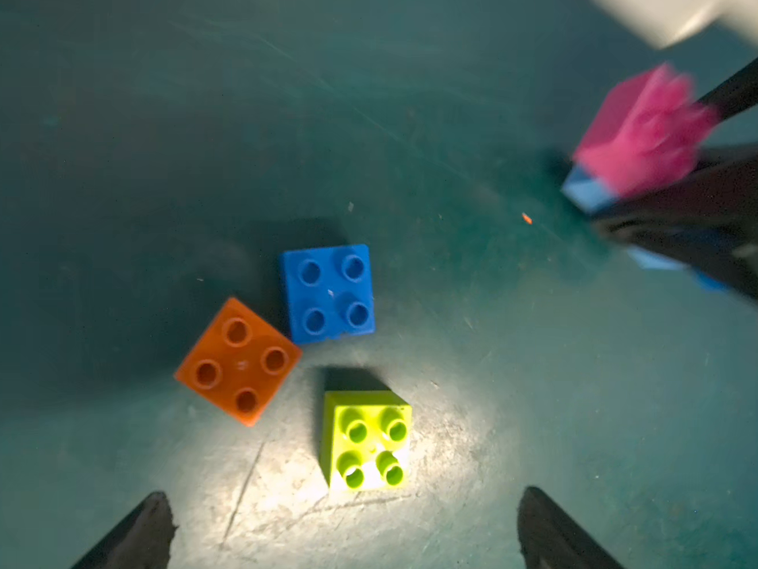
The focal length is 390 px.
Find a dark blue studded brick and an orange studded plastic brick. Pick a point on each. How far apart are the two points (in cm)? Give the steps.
Dark blue studded brick: pixel (328, 294), depth ≈ 13.8 cm
Orange studded plastic brick: pixel (239, 362), depth ≈ 13.0 cm
Offset across the image ≈ 3.6 cm
Depth offset = 13.8 - 13.0 = 0.8 cm
Straight-line distance = √(offset across the image² + depth offset²) = √(3.6² + 0.8²) = 3.7 cm
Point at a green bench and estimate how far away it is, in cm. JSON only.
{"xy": [39, 112], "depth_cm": 12.8}
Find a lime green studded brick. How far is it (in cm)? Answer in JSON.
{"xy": [366, 438], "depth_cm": 14.1}
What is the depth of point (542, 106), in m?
0.179
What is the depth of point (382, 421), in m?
0.145
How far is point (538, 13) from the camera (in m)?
0.176
